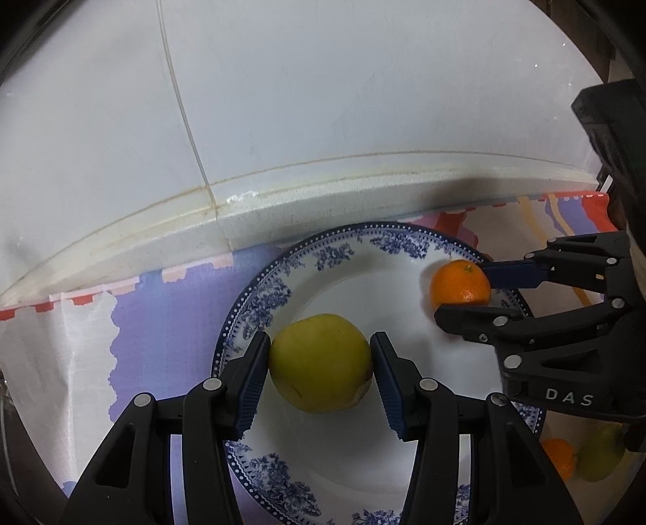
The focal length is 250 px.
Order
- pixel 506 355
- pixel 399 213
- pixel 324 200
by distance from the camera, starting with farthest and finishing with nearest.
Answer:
pixel 399 213, pixel 324 200, pixel 506 355

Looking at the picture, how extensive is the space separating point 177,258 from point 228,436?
150mm

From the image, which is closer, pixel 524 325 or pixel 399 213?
pixel 524 325

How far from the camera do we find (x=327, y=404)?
9.4 cm

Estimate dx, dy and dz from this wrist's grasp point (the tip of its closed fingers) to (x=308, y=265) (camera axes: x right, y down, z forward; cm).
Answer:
(-0.8, -4.1, 3.9)

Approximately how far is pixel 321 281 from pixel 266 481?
12.8 centimetres

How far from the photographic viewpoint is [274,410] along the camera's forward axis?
11.8 cm

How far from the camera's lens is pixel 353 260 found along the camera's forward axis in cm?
17.4

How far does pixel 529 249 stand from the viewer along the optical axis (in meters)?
0.18

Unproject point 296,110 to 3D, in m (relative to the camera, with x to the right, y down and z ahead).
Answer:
(-0.014, -0.098, 0.125)

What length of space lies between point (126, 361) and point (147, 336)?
2.9 centimetres

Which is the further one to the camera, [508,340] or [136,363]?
[136,363]

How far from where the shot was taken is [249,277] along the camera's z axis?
0.555ft

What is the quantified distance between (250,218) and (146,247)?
0.283 feet

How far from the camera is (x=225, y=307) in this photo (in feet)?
0.52

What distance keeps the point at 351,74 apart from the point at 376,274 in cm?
13.4

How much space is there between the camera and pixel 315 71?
0.11 metres

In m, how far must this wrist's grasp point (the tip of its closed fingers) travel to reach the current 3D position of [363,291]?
0.05

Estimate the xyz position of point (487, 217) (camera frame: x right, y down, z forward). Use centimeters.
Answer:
(16.6, -5.6, 20.0)

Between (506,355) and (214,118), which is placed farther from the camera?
(214,118)

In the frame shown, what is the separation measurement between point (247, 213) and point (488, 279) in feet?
0.56

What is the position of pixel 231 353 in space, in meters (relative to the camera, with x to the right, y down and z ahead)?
(-0.051, 0.046, 0.133)

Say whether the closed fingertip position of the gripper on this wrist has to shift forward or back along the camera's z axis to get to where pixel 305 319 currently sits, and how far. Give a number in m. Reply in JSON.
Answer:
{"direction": "back", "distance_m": 0.019}

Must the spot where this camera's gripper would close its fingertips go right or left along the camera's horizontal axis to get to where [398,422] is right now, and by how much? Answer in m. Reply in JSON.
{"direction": "right", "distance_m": 0.026}

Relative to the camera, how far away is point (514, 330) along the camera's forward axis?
79mm

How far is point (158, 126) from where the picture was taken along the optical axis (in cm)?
10.4

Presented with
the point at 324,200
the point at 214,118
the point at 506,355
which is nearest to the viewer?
the point at 506,355
